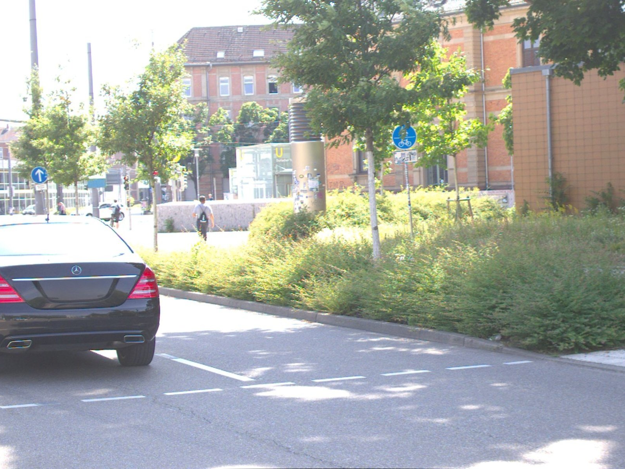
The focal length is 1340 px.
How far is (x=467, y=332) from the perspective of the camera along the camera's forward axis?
14918mm

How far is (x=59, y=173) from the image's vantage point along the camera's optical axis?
157 feet

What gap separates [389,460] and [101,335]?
14.5ft

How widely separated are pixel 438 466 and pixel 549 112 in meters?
33.5

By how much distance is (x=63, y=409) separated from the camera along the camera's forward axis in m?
10.6

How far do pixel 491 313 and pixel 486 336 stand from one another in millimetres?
270

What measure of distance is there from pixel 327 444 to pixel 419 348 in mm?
5828

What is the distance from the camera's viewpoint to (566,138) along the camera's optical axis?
131 feet

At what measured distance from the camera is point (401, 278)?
53.7 ft

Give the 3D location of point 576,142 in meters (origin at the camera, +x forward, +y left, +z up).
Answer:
(39.66, -7.85, 2.71)

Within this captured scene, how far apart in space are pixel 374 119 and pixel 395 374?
5.95m

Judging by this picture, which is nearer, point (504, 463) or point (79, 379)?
point (504, 463)

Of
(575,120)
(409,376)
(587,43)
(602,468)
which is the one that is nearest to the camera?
(602,468)

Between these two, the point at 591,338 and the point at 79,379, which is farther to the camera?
the point at 591,338

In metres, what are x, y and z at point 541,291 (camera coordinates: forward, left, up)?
(13.68, -2.35, -0.58)

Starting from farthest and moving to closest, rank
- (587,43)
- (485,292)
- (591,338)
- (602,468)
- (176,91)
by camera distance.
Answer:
1. (176,91)
2. (587,43)
3. (485,292)
4. (591,338)
5. (602,468)

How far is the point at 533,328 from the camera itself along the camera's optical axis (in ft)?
43.8

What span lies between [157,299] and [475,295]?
173 inches

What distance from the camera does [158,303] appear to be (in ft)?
39.3

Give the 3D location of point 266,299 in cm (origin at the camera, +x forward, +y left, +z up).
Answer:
(2096, 71, -101)

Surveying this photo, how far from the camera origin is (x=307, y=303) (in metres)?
19.0

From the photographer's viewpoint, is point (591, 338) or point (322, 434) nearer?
point (322, 434)

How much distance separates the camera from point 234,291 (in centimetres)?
2209
